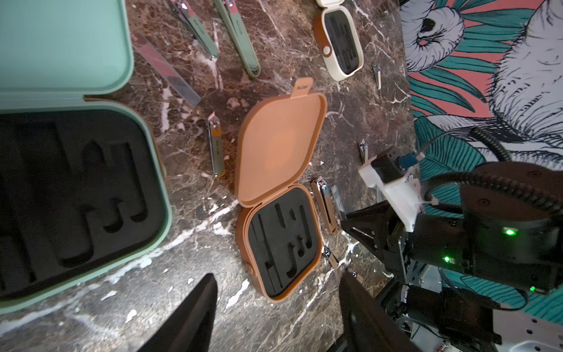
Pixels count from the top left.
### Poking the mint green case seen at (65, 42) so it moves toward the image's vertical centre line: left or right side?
left

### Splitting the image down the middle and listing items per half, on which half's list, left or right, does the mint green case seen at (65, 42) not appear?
right

